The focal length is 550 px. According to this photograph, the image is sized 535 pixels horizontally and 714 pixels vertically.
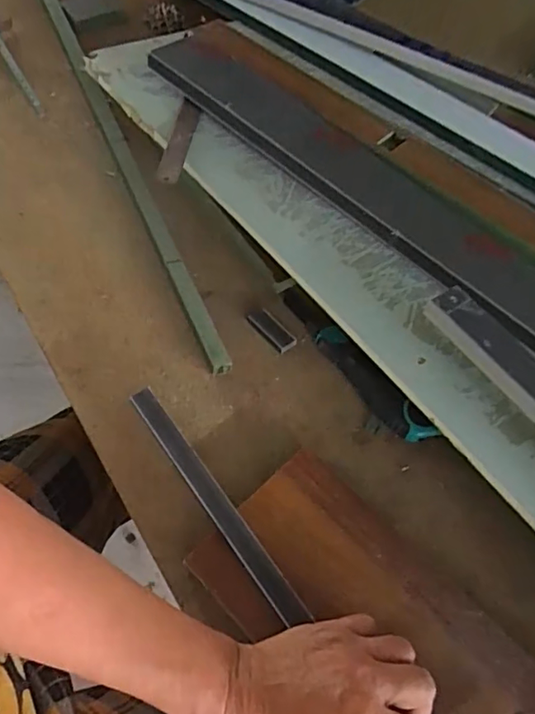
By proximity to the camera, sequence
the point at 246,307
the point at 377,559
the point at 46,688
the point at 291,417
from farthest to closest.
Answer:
the point at 246,307 → the point at 291,417 → the point at 377,559 → the point at 46,688

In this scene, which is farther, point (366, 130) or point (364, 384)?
point (366, 130)

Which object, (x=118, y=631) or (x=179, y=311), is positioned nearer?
(x=118, y=631)

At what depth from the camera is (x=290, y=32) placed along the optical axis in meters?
0.654

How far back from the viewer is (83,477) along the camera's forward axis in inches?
20.59

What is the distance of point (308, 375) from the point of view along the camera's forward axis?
18.93 inches

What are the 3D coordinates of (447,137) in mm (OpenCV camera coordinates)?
(185, -227, 590)

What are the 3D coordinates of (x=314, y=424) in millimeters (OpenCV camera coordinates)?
(39, 57, 459)

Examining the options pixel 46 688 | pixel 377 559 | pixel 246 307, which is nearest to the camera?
pixel 46 688

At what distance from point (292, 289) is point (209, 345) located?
0.103 metres

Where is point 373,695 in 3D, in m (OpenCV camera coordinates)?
(0.059, 0.189, 0.303)

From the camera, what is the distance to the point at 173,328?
19.08 inches

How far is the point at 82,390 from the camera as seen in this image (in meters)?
0.455

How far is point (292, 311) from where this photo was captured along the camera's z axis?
0.508m

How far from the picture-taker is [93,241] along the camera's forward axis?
53.5 centimetres

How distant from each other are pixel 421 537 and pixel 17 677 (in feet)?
0.953

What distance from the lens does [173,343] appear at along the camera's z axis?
1.576 ft

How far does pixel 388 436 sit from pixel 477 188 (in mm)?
251

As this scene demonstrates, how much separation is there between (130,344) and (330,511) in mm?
220

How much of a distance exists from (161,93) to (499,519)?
1.653ft

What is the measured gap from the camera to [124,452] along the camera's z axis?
1.421 feet

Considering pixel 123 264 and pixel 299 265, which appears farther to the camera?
pixel 123 264
